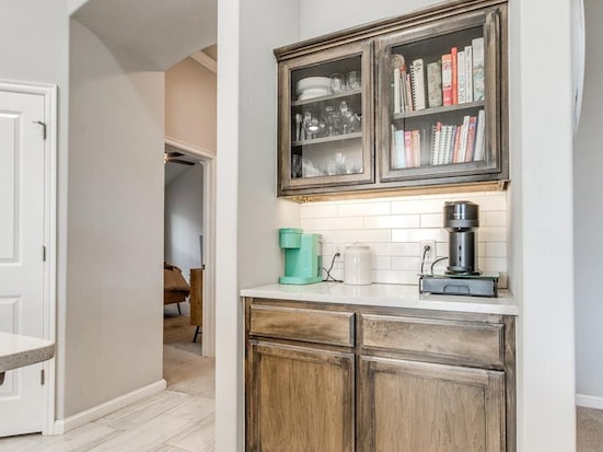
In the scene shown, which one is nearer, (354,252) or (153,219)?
(354,252)

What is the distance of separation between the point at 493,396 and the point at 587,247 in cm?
211

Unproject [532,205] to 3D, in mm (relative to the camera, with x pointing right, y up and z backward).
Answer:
(711, 63, -1231)

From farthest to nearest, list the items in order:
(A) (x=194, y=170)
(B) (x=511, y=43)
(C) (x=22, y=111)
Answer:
(A) (x=194, y=170), (C) (x=22, y=111), (B) (x=511, y=43)

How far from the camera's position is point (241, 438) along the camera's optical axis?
6.14 feet

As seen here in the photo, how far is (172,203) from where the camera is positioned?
320 inches

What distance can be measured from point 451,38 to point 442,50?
0.20ft

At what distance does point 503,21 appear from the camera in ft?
5.72

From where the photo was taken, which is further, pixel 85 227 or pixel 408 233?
pixel 85 227

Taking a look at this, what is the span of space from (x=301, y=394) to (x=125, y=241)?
6.15 ft

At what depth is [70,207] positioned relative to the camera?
2.51 meters

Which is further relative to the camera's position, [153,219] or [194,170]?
[194,170]

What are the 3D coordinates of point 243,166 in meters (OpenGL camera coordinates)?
(-0.29, 0.29, -1.94)

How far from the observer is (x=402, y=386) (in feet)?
5.14

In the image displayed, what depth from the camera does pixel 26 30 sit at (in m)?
2.44

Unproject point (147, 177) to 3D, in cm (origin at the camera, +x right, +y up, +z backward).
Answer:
(-125, 39, -315)

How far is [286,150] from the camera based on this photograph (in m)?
2.19

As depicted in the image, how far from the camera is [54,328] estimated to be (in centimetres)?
241

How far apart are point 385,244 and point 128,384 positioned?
2.18m

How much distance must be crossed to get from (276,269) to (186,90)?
8.66ft

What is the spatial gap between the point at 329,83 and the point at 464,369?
1568mm

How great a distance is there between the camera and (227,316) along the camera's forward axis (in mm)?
1906

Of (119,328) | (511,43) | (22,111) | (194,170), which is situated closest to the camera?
(511,43)
